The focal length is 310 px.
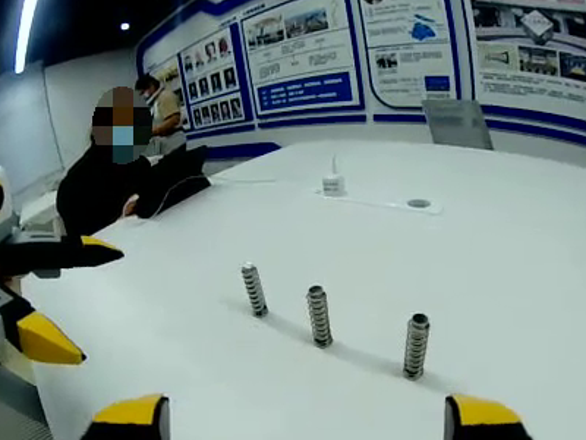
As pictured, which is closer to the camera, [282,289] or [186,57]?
[282,289]

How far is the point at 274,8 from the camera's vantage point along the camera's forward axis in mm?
2351

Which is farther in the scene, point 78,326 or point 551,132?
point 551,132

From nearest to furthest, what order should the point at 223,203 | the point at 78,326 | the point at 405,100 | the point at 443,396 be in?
the point at 443,396
the point at 78,326
the point at 223,203
the point at 405,100

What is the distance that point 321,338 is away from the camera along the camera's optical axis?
0.824ft

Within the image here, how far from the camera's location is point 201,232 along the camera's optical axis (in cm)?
55.2

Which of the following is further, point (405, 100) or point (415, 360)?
point (405, 100)

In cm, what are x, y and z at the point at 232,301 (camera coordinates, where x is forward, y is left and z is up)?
(33.9, 7.0, -9.2)

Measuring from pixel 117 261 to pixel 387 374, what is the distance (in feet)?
1.63

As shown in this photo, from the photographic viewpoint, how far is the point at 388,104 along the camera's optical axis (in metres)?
2.18

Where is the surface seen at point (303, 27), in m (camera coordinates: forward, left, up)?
(2.282, -0.071, 1.670)

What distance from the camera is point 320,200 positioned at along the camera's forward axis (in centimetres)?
60.0

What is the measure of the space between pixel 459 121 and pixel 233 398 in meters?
1.54

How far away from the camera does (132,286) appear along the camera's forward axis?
1.340ft

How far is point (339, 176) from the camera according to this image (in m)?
0.59

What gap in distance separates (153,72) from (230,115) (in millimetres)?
1839

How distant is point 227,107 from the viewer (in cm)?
327.6

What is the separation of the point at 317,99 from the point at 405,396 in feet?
8.68

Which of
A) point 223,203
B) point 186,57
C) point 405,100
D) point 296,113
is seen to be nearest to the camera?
point 223,203

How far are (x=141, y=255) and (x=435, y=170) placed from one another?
0.67m

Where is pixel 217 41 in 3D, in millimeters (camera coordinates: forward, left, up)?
(2923, 839, 1979)

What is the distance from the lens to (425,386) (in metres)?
0.19

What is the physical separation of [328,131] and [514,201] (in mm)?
2292
